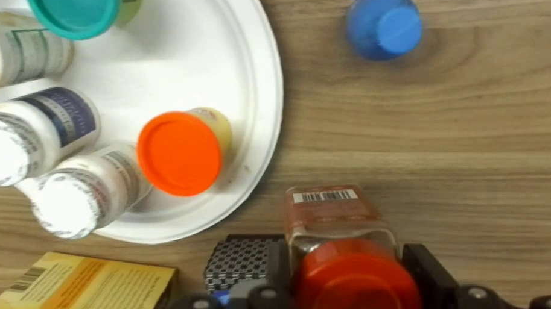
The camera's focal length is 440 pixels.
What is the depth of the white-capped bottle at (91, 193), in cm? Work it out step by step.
Physical size ≈ 4.5 cm
Opposite edges: (73, 157), (107, 225)
Size in the image = √((107 − 73)² + (225 − 157)²) = 76 px
Depth = focal length × physical size ÷ size in the image = 440 × 4.5 ÷ 76 = 26.1 cm
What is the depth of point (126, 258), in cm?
36.3
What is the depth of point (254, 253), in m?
0.30
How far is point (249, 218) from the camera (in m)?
0.33
